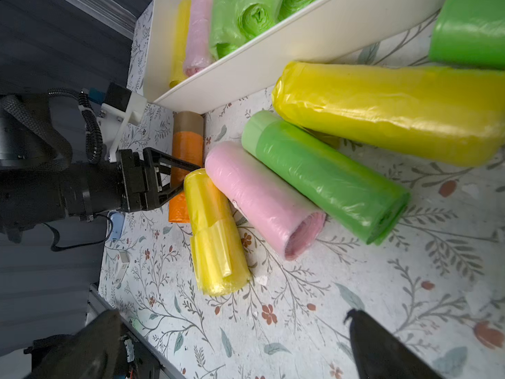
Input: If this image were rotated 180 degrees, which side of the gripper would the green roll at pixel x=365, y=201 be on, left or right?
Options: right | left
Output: left
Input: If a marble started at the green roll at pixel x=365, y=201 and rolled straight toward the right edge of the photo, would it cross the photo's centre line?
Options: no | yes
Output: no
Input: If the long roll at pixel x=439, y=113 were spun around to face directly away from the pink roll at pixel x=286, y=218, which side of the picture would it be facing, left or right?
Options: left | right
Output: right
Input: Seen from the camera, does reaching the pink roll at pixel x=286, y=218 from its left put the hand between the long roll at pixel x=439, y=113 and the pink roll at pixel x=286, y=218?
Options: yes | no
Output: no
